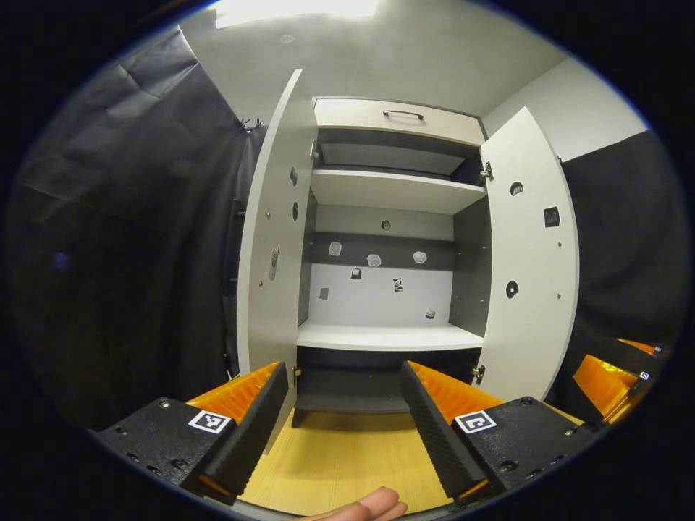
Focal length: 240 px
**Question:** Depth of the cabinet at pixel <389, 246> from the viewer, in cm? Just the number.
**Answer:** 76.3

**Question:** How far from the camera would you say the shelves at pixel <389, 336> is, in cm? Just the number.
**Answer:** 56.9

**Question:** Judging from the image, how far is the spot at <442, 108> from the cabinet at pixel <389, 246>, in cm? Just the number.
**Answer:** 55.3

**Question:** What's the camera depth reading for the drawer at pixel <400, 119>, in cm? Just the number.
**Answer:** 51.8

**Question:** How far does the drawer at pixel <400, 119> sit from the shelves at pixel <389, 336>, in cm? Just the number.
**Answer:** 67.2

